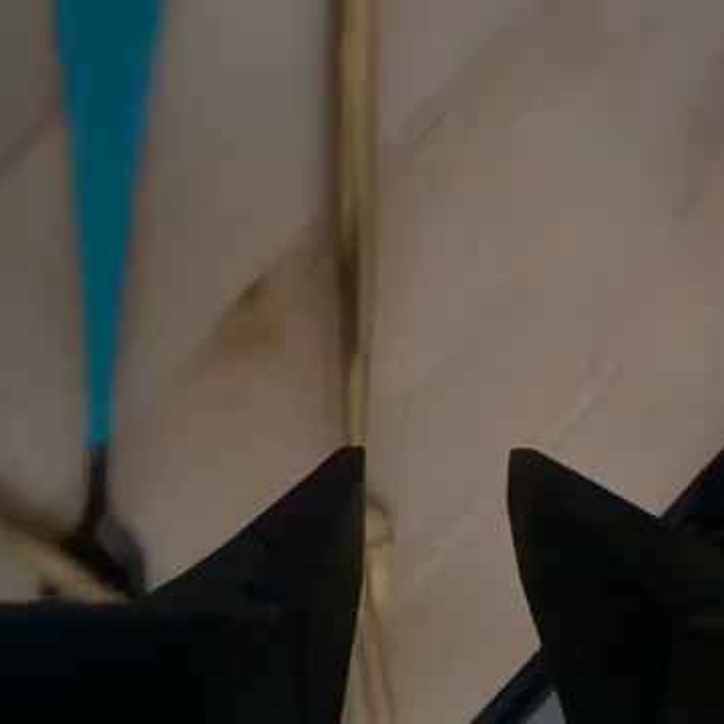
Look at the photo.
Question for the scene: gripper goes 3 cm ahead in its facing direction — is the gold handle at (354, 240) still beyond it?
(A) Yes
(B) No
(A) Yes
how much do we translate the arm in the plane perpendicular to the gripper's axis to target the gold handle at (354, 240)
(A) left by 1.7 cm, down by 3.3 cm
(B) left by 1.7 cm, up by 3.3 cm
(B) left by 1.7 cm, up by 3.3 cm
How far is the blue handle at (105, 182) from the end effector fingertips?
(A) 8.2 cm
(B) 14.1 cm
(A) 8.2 cm
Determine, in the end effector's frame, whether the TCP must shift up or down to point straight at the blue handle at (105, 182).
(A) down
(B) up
(B) up
